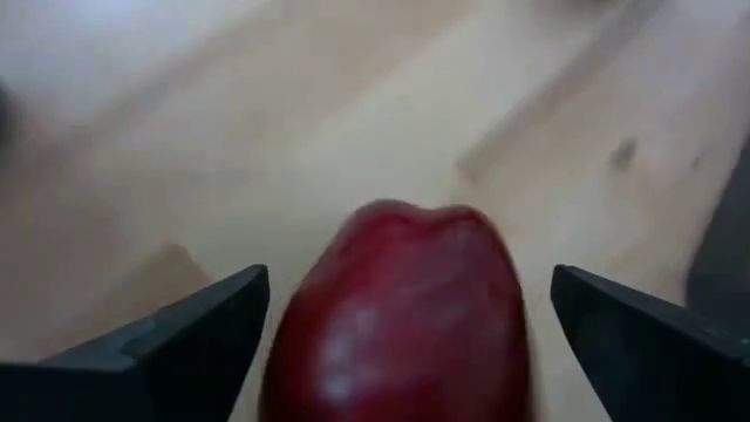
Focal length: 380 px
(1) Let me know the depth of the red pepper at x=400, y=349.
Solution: 7.9 cm
